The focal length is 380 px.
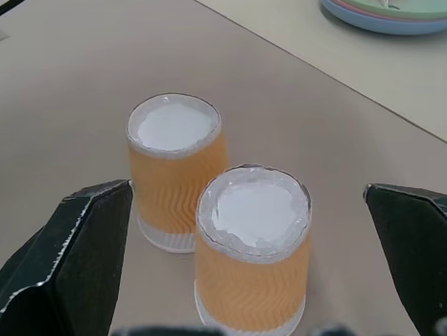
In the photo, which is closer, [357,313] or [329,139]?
[357,313]

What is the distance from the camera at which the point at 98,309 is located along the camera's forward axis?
0.237 feet

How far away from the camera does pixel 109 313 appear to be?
0.258ft

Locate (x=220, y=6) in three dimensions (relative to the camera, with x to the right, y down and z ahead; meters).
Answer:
(-0.003, -0.211, 0.498)

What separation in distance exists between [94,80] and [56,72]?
0.149ft

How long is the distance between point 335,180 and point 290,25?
0.807 ft

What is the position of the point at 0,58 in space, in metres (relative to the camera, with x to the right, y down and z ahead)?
(-0.246, -0.121, 0.416)

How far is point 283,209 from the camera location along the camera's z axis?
6.65 inches

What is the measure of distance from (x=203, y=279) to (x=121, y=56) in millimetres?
309

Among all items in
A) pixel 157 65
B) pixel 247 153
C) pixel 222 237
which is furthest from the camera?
pixel 157 65

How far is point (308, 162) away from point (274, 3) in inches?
11.37

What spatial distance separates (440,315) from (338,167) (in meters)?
0.236

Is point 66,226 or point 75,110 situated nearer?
point 66,226

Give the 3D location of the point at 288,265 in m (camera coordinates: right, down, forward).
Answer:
(0.027, 0.041, 0.161)

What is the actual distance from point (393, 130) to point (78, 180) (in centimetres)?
26.6

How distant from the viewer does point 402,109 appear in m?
0.349

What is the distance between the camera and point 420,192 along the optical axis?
0.273ft

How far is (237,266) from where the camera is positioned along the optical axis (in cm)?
15.9

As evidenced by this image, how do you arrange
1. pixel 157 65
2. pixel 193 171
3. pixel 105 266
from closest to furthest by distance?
pixel 105 266 → pixel 193 171 → pixel 157 65

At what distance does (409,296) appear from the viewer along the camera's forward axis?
3.23 inches

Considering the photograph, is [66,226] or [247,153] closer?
[66,226]

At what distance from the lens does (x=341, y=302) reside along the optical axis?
8.86 inches

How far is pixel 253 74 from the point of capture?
1.280 feet
